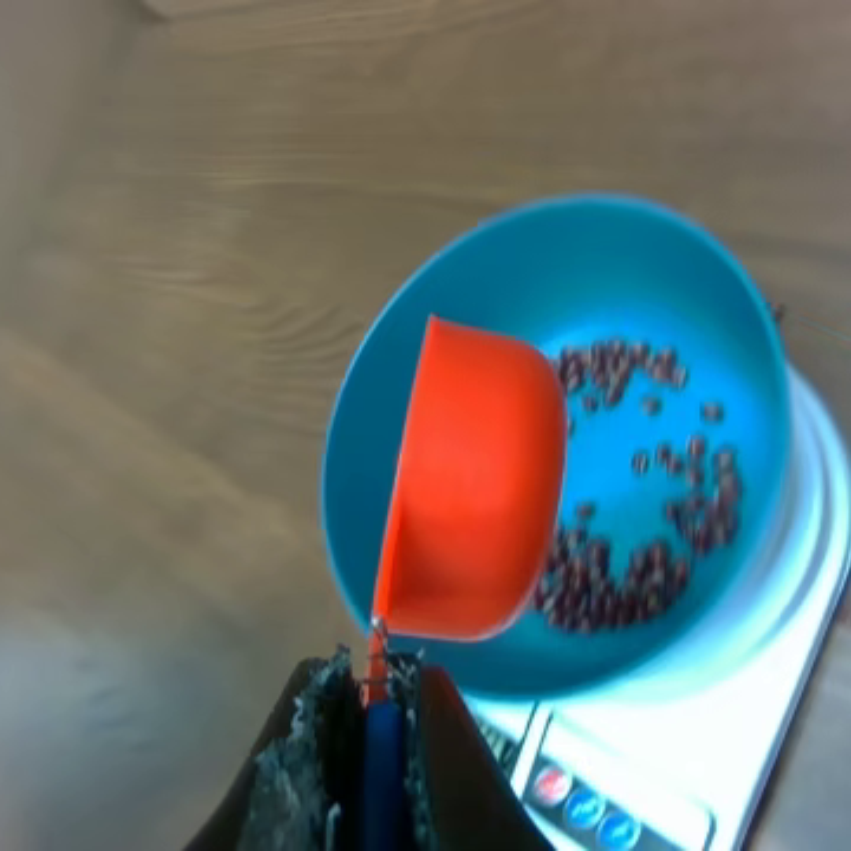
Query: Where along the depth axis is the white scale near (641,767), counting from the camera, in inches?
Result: About 10.5 inches
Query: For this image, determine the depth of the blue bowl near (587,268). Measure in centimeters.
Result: About 28.1 centimeters
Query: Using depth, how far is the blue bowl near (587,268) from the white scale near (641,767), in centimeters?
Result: About 17.8 centimeters
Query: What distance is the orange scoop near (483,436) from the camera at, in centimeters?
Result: About 12.9 centimeters
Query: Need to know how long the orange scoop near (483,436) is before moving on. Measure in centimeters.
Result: About 5.7 centimeters
